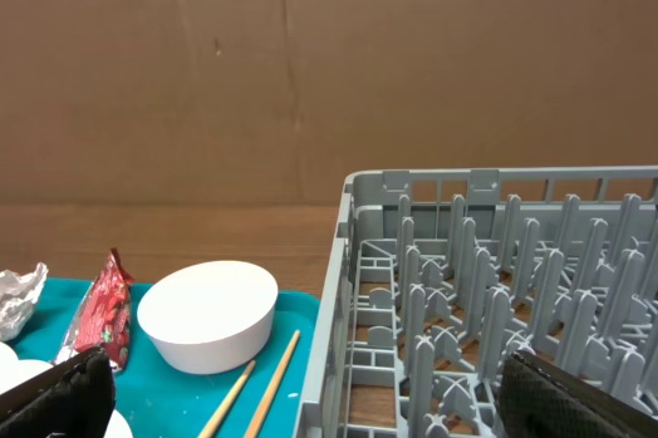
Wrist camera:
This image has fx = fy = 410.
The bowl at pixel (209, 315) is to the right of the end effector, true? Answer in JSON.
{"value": false}
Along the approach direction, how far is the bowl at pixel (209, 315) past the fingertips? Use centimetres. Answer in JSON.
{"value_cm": 23.0}
